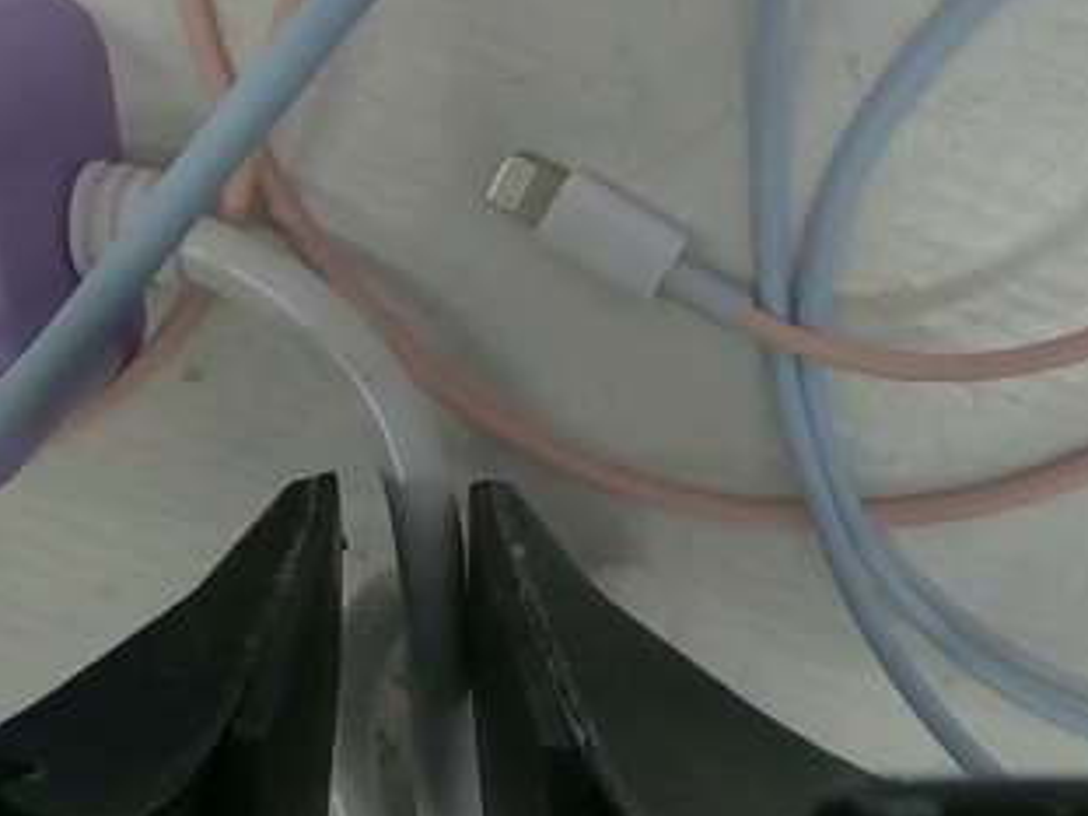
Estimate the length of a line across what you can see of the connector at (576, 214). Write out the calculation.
True span ~ 2.1 cm
Edges: (502, 171), (669, 268)
Span in pixels = sqrt((669 - 502)**2 + (268 - 171)**2) = 193 px
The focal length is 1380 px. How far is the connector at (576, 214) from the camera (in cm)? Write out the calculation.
Distance from the camera = focal length * true span / span in pixels = 1380 * 2.1 / 193 = 15.0 cm
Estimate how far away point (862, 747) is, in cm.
17.1
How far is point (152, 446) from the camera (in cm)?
17.5
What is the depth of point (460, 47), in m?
0.14
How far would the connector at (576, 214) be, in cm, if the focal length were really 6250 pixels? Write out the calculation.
Distance from the camera = focal length * true span / span in pixels = 6250 * 2.1 / 193 = 68.0 cm
